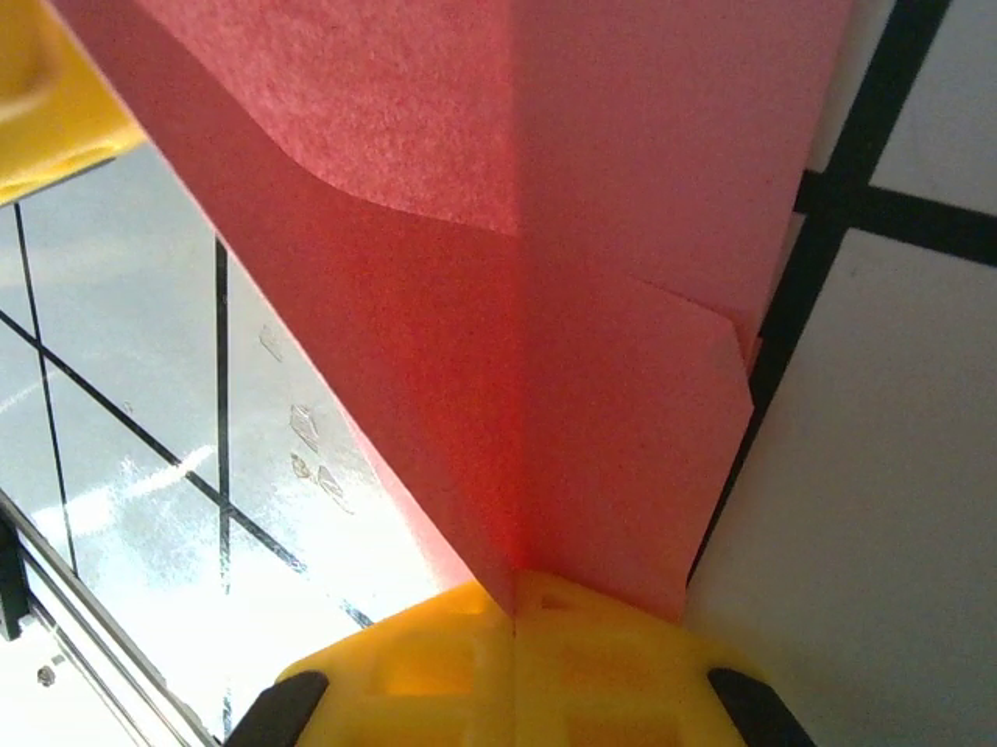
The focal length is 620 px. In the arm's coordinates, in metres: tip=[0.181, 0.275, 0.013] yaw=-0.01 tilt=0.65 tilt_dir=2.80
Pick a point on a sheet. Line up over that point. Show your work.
Sheet: at (592, 234)
Spot straight below the gripper: (526, 593)
Offset right in the picture ≈ 0.012 m
Offset up in the picture ≈ 0.055 m
Picture right, in the arm's axes = (cos(yaw), sin(yaw)) = (cos(-0.01), sin(-0.01)) = (1.000, -0.010)
Picture up, in the arm's axes = (-sin(yaw), cos(yaw)) = (0.010, 1.000)
Move = offset right * picture right + offset up * picture up = 0.012 * (1.000, -0.010) + 0.055 * (0.010, 1.000) = (0.013, 0.055) m
Target = tip + move = (0.181, 0.275) + (0.013, 0.055) = (0.194, 0.330) m
Length of the move = sqrt(0.013^2 + 0.055^2) = 0.057 m
Lined up already (within 0.02 m)? 0.057 >= 0.02, so no
